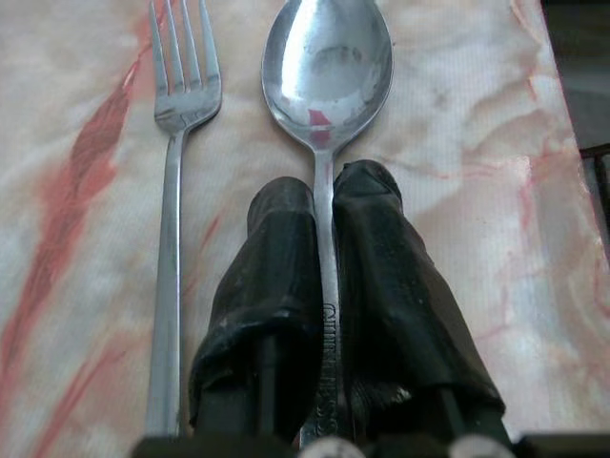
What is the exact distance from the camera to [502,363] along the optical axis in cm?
8.4

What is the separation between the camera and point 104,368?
0.092 meters

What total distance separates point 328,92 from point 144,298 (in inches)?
3.25

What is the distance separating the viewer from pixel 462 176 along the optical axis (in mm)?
107

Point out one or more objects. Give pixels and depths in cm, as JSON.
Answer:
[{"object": "fork", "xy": [172, 191], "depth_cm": 11.1}, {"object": "spoon", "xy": [326, 62], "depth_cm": 12.6}]

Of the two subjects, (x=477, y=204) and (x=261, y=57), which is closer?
(x=477, y=204)

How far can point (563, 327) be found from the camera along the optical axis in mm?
86

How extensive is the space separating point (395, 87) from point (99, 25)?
129mm

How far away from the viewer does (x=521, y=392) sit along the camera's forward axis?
3.19 inches

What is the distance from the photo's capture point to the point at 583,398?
0.260ft

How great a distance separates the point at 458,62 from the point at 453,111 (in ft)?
0.069

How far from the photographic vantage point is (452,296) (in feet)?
0.276

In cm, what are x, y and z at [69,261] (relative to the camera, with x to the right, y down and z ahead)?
(-6.5, 1.0, 10.6)

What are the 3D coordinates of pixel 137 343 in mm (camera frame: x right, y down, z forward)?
(-40, 28, 94)

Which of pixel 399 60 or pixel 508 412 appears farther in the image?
pixel 399 60

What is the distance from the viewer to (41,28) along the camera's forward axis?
0.553 feet

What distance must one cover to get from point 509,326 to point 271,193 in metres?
0.066

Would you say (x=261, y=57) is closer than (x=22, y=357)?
No
